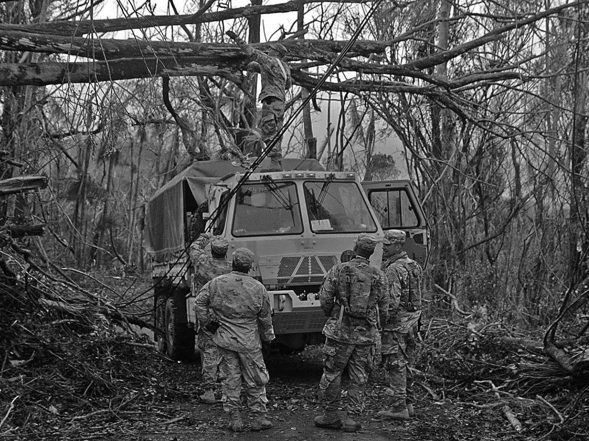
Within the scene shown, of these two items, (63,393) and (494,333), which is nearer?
(63,393)

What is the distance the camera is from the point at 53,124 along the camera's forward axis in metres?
13.1

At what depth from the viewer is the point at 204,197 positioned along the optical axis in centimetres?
1028

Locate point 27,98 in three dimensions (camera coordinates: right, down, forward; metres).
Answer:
(-5.37, -2.46, 14.97)

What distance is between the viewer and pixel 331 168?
770 inches

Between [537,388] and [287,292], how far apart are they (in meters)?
2.78

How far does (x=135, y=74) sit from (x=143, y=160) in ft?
114

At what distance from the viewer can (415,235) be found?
29.7 ft

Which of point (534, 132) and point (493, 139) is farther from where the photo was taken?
point (493, 139)

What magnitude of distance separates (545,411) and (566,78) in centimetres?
1071

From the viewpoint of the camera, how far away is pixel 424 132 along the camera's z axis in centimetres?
1620

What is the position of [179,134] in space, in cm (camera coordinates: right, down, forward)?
(-442, -330, 2872)

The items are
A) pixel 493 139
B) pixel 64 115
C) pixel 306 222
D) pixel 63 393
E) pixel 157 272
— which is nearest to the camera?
pixel 64 115

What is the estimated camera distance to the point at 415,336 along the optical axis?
811cm

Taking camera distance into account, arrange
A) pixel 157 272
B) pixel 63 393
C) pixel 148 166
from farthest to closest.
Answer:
pixel 148 166, pixel 157 272, pixel 63 393

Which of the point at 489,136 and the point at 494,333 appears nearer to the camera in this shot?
the point at 494,333

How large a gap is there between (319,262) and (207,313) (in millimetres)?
1982

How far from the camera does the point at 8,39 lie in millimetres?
6707

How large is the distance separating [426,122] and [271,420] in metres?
10.2

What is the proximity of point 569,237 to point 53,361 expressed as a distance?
8.34 m

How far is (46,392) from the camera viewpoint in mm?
7284

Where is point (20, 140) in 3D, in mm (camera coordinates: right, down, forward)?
(-5392, -1571, 14654)

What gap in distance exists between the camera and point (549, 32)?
9.44m
